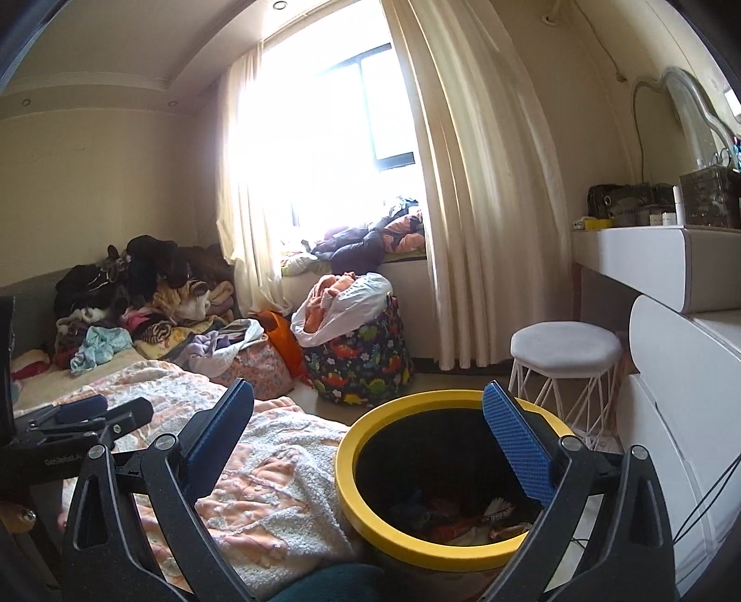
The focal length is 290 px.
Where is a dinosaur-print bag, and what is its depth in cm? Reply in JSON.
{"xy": [364, 366], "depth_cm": 122.9}
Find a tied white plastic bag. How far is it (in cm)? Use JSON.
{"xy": [356, 306], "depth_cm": 119.6}
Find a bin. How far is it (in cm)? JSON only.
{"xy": [433, 442], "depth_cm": 36.6}
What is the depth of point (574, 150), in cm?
91.1
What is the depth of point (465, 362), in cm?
129.9
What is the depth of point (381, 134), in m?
2.097
